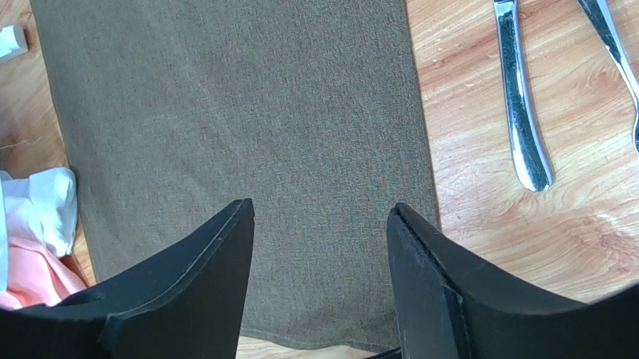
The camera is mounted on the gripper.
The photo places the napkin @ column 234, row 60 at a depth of 39.5 centimetres.
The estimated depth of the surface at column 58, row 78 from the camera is 56.0 centimetres.
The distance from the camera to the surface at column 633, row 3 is 23.6 centimetres.
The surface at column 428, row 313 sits 9.0 centimetres from the camera.
